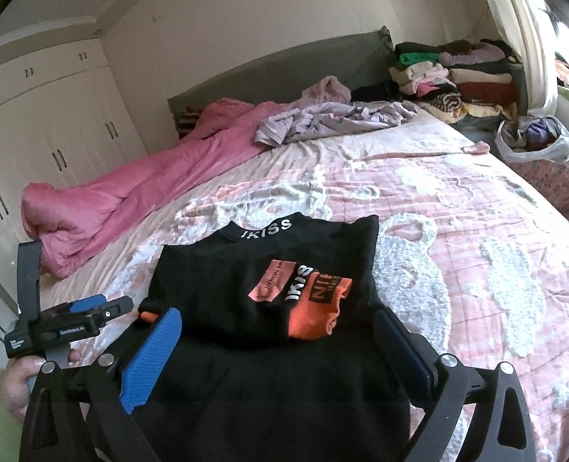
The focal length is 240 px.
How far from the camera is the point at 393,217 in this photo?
1.168ft

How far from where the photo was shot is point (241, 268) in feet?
1.124

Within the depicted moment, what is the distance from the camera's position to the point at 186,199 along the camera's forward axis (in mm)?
827

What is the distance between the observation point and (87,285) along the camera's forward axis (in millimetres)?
527

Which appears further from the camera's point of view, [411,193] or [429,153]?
[429,153]

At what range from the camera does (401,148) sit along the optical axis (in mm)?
617

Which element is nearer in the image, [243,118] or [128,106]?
[243,118]

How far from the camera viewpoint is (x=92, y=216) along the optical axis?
0.710 m

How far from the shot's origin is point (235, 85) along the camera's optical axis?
69.63 inches

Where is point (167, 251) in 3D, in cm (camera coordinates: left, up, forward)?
(22.4, -3.8, 41.9)

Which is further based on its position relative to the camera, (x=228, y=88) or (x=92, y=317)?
(x=228, y=88)

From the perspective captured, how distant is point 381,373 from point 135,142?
10.408ft

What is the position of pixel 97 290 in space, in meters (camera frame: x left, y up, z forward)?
(0.479, -0.149, 0.464)

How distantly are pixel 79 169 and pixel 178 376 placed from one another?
2.506m

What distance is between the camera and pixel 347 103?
1440 mm

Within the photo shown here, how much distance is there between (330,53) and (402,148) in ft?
4.828

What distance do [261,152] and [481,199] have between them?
885mm

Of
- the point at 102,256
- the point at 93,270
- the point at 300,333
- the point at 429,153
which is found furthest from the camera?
the point at 102,256

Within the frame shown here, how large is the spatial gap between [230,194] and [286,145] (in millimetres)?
456

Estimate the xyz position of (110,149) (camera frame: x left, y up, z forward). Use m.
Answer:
(1.907, 0.931, 2.026)

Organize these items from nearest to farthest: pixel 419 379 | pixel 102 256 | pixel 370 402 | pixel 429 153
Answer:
pixel 419 379 < pixel 370 402 < pixel 429 153 < pixel 102 256

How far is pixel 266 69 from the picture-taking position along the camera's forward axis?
5.494 feet

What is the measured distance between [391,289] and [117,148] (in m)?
2.933
